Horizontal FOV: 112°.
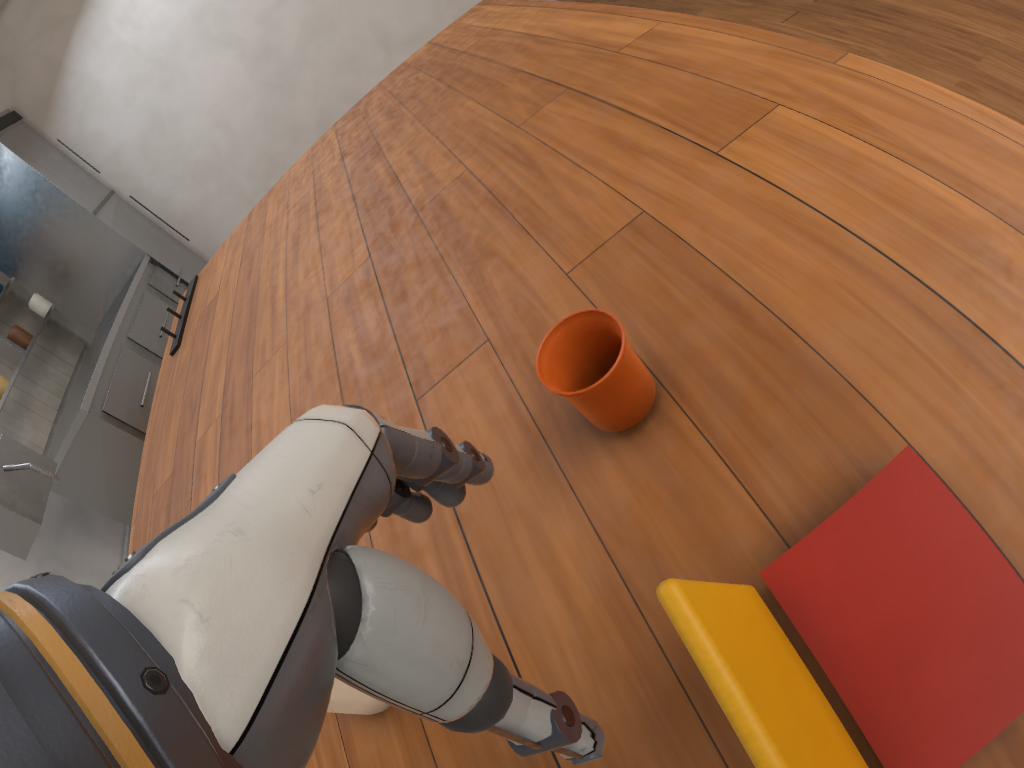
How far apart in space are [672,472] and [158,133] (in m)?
4.520

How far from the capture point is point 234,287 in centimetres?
153.4

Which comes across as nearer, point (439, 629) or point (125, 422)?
point (439, 629)

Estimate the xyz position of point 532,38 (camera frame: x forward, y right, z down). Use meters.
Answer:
(1.173, 0.054, -0.911)

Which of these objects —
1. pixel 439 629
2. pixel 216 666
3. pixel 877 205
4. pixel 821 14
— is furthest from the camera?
pixel 821 14

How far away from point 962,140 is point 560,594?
66.7 cm

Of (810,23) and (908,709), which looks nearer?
(908,709)

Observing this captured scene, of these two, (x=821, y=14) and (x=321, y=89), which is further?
(x=321, y=89)

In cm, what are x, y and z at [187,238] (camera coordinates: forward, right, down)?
(382.9, -281.9, -126.4)

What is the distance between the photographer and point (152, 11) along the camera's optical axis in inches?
99.76

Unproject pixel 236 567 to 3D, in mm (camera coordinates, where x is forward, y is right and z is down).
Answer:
(70, -43, 28)

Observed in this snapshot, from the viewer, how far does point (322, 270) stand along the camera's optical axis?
1121 millimetres

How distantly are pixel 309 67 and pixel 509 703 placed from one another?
4.421 m

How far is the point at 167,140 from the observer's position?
324.0 cm

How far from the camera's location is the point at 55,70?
2.414m

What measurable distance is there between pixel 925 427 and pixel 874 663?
19.7 centimetres

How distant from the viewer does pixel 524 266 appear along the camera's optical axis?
705 millimetres

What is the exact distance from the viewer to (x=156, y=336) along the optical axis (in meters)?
2.951

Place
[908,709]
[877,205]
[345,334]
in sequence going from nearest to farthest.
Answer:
[908,709], [877,205], [345,334]

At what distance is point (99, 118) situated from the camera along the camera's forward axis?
284.9 cm

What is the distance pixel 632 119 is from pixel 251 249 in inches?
55.97

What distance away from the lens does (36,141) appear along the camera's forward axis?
8.452 ft

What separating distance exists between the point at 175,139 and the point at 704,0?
155.25 inches
